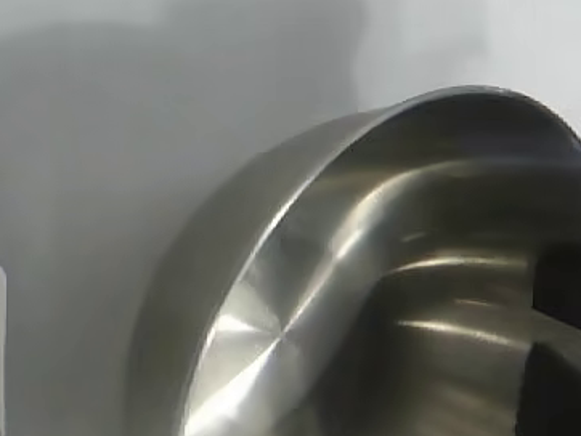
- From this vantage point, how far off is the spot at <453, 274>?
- 13.7 inches
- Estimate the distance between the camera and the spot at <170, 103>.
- 13.4 inches
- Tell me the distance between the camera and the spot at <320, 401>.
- 14.0 inches
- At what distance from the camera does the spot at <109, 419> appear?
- 13.4 inches
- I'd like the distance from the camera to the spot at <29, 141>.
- 12.1 inches
